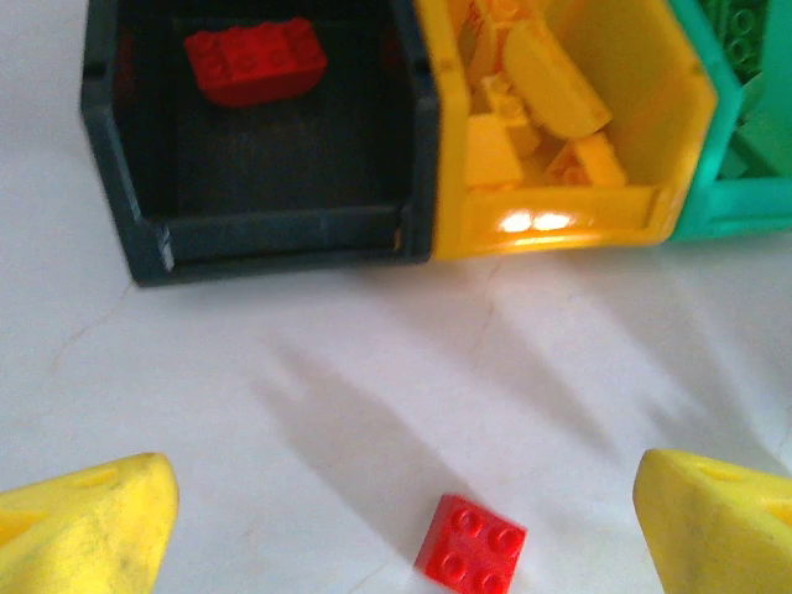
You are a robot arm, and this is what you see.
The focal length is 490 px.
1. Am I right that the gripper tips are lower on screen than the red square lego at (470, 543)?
no
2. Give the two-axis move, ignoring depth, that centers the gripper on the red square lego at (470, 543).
right: 1.0 in / down: 3.5 in
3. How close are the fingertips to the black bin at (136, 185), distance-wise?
5.6 in
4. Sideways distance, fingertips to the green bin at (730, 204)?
right: 6.1 in
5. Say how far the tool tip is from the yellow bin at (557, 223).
6.2 in
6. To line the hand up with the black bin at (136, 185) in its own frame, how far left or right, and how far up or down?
left: 3.7 in / up: 1.3 in
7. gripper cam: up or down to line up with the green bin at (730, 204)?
up
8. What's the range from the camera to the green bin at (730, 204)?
9.0 in
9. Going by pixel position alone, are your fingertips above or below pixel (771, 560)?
above
